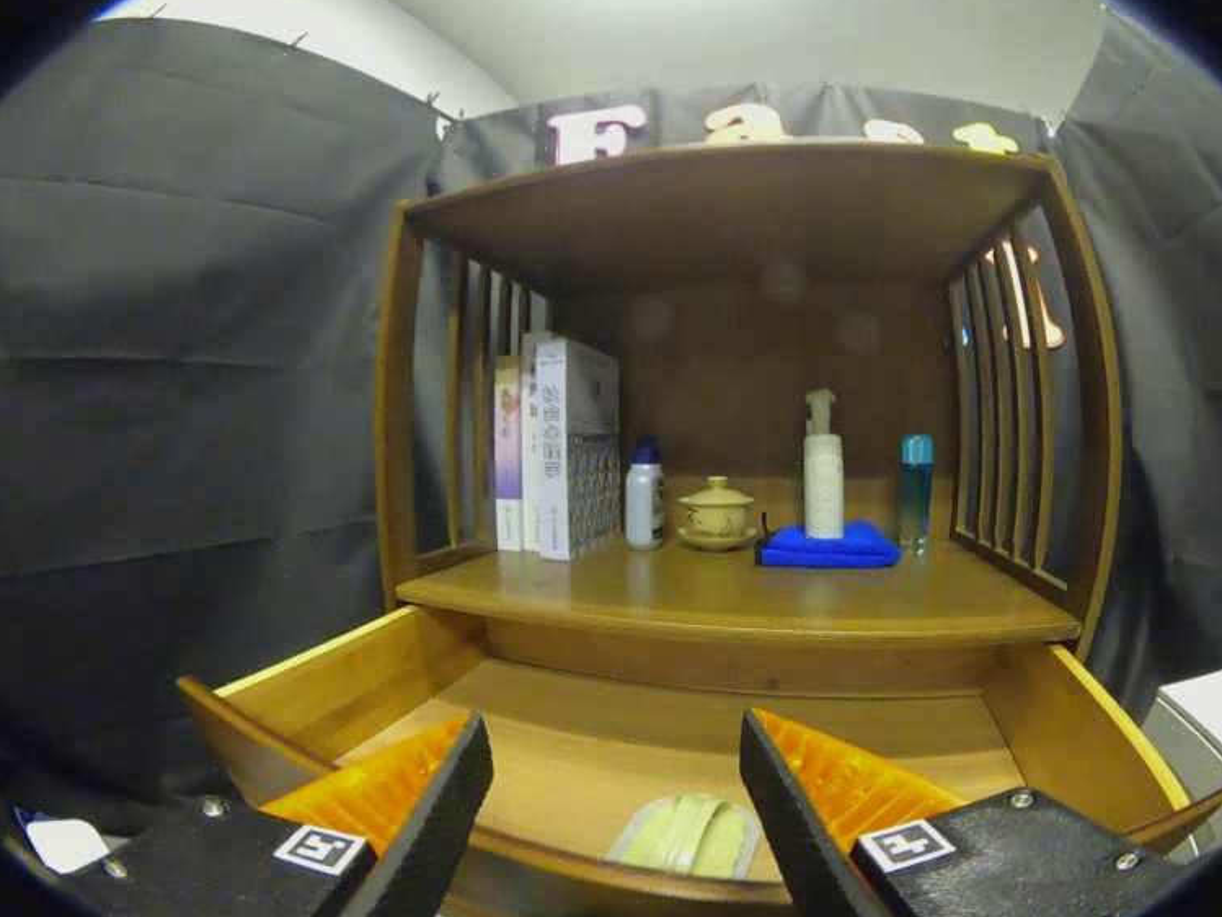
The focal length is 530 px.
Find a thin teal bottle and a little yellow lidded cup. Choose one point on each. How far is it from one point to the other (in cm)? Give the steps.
Thin teal bottle: pixel (917, 487), depth ~ 51.3 cm
Little yellow lidded cup: pixel (718, 513), depth ~ 54.7 cm
Gap in the image plane ~ 22.2 cm
Depth gap = 54.7 - 51.3 = 3.4 cm
Total distance = sqrt(gap in the image plane**2 + depth gap**2) = sqrt(22.2**2 + 3.4**2) = 22.5 cm
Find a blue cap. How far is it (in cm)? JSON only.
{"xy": [646, 451], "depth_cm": 57.6}
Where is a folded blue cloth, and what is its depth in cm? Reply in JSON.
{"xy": [829, 547], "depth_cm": 48.2}
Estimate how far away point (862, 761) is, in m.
0.100
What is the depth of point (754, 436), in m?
0.653
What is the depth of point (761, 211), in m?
0.413
